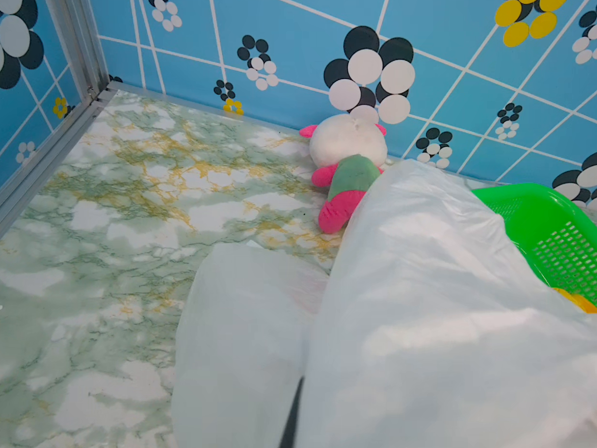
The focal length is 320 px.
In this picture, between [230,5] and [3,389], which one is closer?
[3,389]

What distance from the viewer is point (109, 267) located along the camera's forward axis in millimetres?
387

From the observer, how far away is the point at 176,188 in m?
0.46

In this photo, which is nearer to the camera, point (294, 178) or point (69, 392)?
point (69, 392)

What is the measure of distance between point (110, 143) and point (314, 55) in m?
0.33

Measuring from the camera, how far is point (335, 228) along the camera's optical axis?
0.45m

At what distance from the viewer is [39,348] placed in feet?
1.09

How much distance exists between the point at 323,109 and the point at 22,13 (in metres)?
0.43

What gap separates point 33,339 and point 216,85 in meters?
0.42

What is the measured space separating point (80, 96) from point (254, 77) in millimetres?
301

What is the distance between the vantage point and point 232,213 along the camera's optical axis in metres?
0.46

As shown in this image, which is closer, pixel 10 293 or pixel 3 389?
pixel 3 389

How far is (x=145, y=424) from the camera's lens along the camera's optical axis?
1.036ft

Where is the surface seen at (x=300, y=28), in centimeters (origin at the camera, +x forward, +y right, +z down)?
(47.6, 0.4, -27.6)

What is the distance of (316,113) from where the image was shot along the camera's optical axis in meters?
0.58

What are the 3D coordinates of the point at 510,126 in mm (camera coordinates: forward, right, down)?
(549, 376, -161)

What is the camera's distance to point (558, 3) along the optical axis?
406 mm
